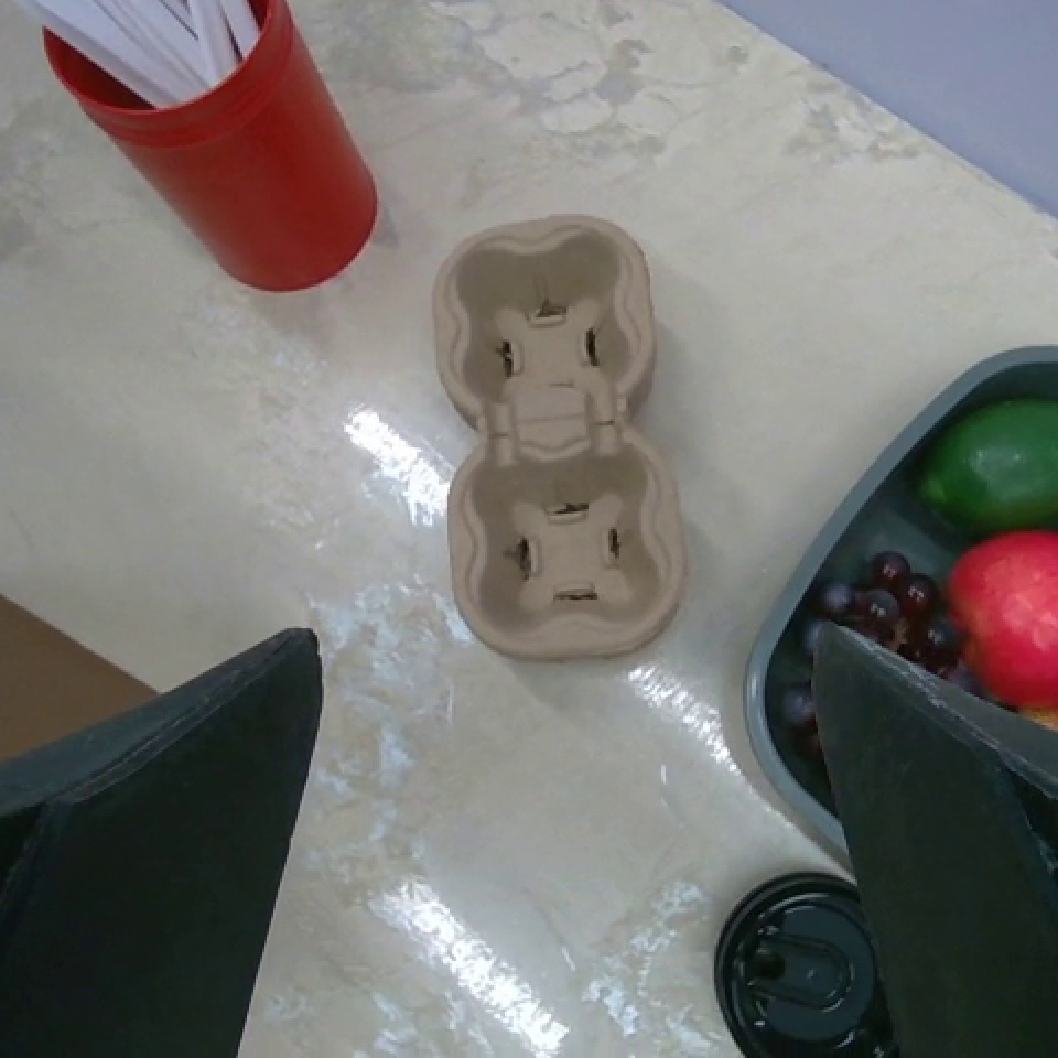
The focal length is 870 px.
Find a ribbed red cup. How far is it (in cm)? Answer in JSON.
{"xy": [254, 159], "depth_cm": 40.6}
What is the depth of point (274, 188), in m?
0.427
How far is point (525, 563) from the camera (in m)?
0.432
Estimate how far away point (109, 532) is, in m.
0.485
